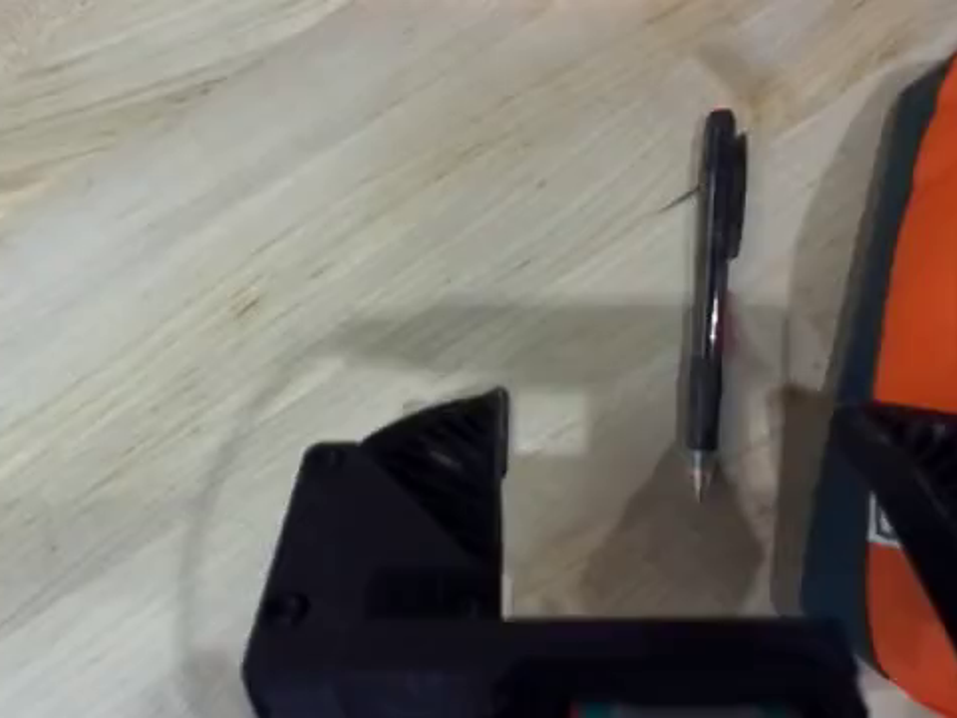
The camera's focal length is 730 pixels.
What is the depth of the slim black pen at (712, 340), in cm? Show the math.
Actual span ~ 14.3 cm
Edges: (703, 493), (727, 109)
Span in the image = sqrt((727 - 703)**2 + (493 - 109)**2) = 385 px
Depth = focal length * actual span / span in the image = 730 * 14.3 / 385 = 27.1 cm
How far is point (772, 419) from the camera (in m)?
0.269
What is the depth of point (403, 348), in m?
0.274
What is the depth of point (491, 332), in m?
0.274
